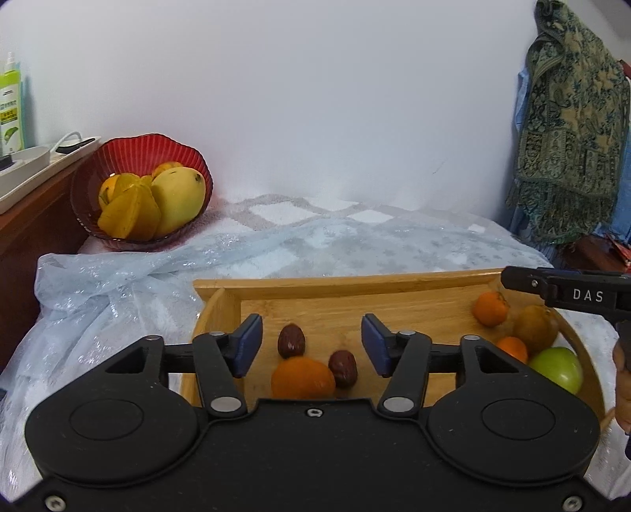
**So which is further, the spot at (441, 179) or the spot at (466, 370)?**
The spot at (441, 179).

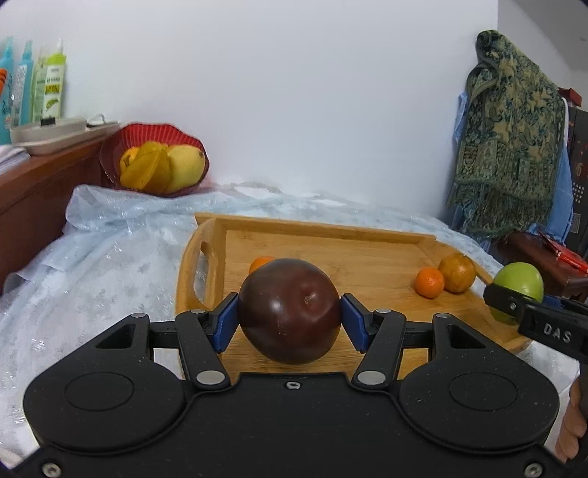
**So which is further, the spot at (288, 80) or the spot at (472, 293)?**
The spot at (288, 80).

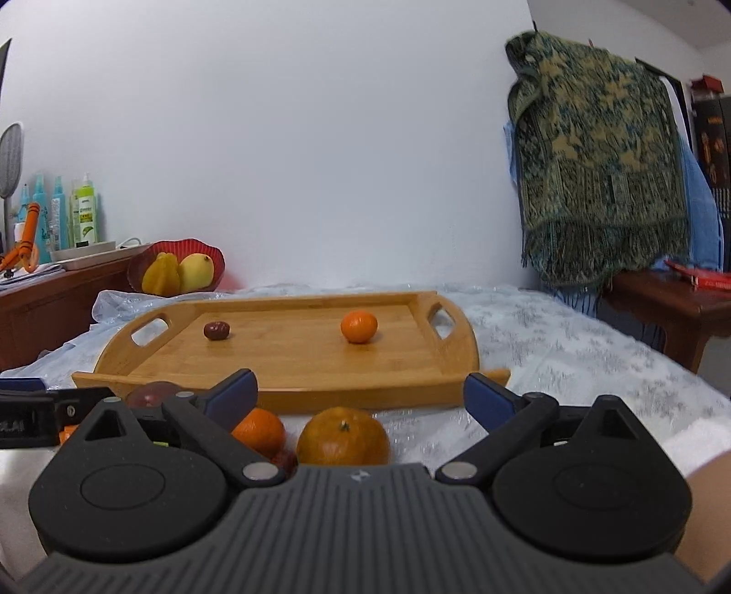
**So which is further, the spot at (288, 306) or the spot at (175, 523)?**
The spot at (288, 306).

